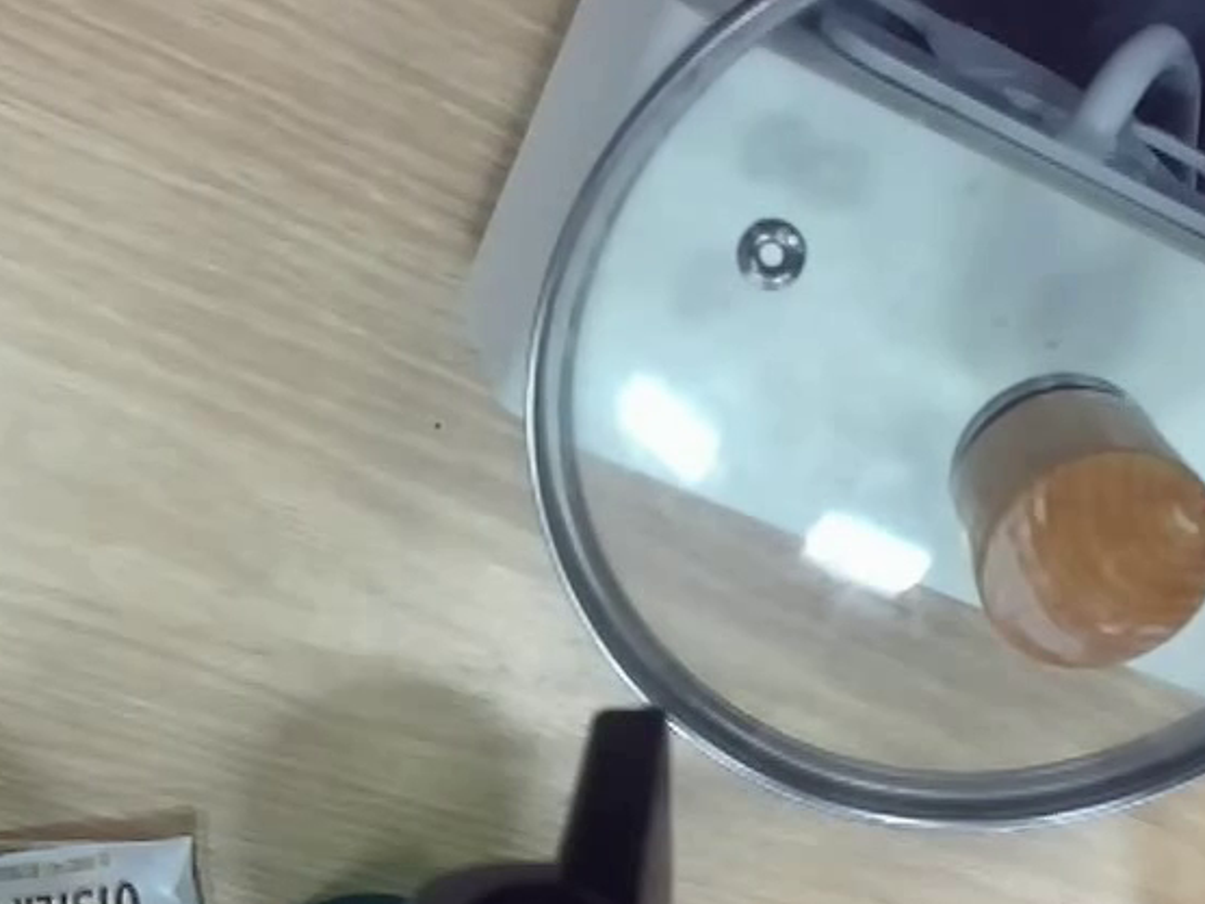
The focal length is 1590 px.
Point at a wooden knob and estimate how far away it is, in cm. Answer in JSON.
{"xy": [1091, 517], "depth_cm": 22.7}
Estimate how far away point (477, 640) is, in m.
0.37
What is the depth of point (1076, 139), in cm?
28.7
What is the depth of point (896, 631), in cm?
38.1
